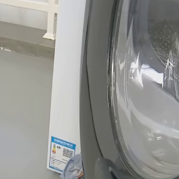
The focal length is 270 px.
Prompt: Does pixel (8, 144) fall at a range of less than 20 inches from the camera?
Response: no

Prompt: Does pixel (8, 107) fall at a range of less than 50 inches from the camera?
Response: yes

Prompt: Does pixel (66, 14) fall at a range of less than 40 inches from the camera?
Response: yes

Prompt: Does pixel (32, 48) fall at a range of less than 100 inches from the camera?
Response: yes

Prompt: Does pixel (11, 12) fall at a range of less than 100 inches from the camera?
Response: yes

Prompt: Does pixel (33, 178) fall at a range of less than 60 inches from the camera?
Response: yes

